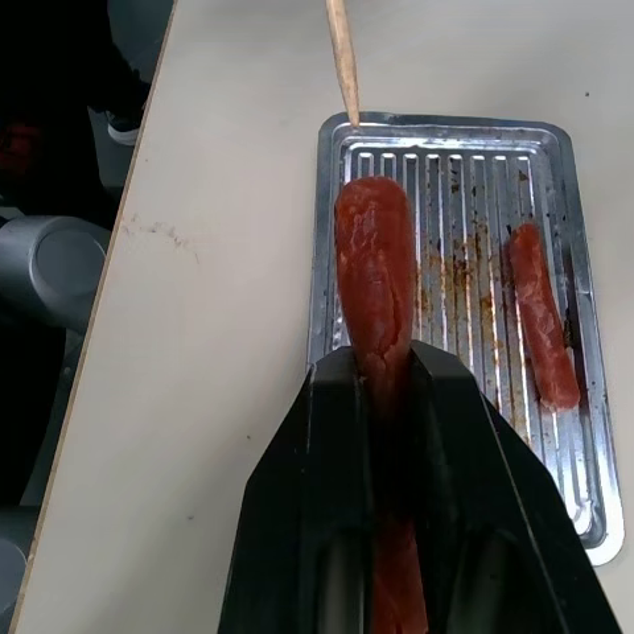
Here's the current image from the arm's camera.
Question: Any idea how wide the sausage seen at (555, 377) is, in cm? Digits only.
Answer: 1.8

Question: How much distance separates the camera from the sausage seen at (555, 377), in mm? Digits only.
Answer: 249

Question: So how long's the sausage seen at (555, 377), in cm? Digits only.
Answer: 9.3

